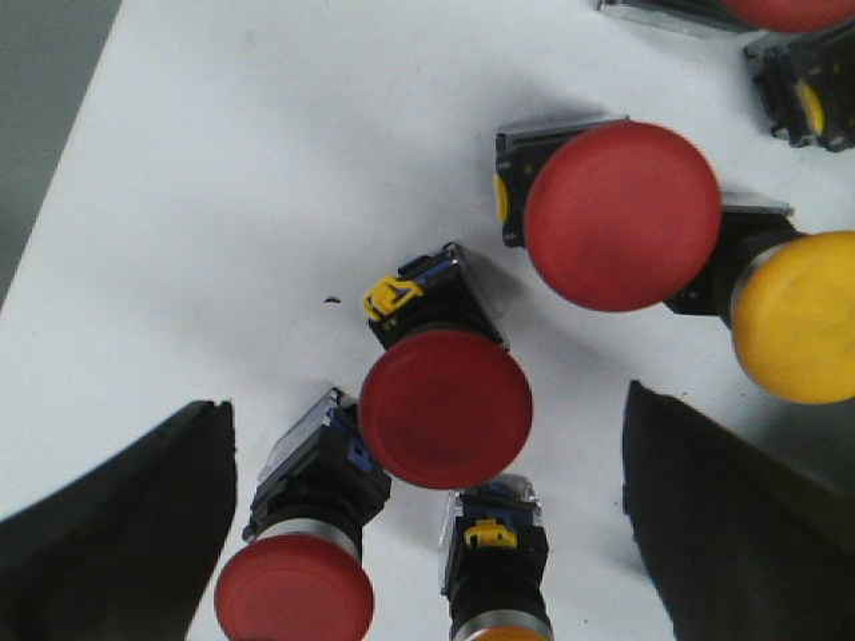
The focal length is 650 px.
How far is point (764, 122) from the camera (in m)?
0.20
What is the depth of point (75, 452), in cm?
23.2
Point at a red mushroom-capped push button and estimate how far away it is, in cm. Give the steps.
Position in the image: (295, 586)
Opposite edges: (217, 587), (370, 587)
Span in pixels = 370 - 217 = 153 px
Actual span: about 3.7 cm
Distance from the camera = focal length * actual span / span in pixels = 650 * 3.7 / 153 = 15.7 cm
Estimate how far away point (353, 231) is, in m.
0.21
